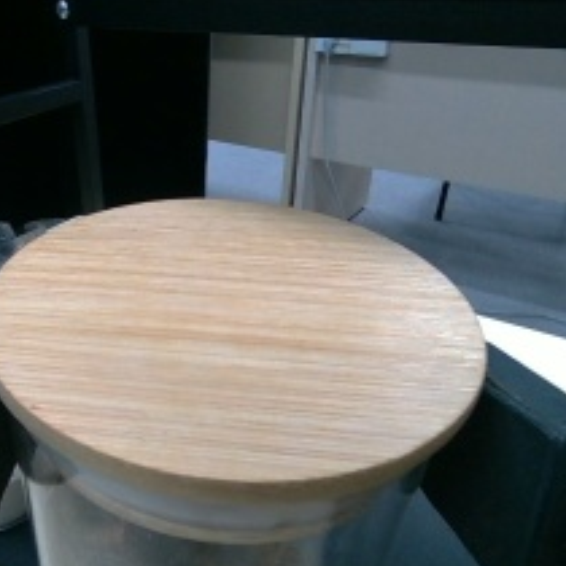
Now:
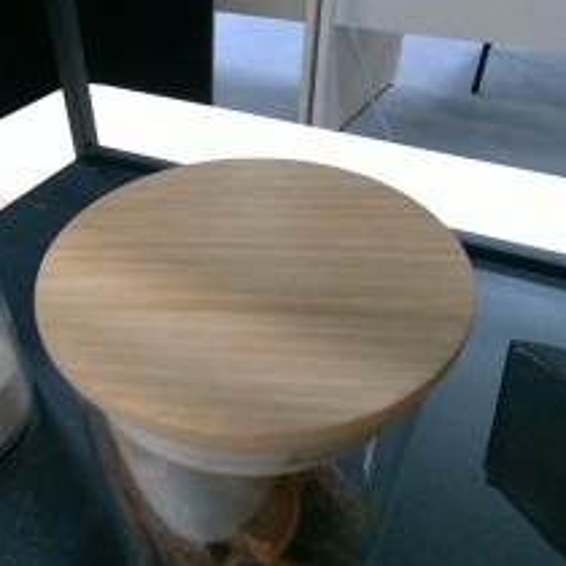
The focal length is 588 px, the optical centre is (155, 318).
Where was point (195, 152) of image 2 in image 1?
hidden
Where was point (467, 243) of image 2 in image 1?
hidden
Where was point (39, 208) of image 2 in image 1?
hidden
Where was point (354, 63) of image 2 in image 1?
[329, 189]
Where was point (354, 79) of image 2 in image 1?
[329, 203]
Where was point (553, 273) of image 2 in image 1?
hidden
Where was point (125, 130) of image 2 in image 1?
hidden
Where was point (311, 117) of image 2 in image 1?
hidden
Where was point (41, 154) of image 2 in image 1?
hidden
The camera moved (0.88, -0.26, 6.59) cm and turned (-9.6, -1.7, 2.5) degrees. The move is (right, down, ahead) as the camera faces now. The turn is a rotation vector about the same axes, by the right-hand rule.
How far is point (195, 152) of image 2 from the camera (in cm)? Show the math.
Match in image 1: hidden, so can't triangulate
Depth by eye ≈ 33.6 cm
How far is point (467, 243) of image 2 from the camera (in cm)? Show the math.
Match in image 1: hidden, so can't triangulate
Depth by eye ≈ 22.3 cm
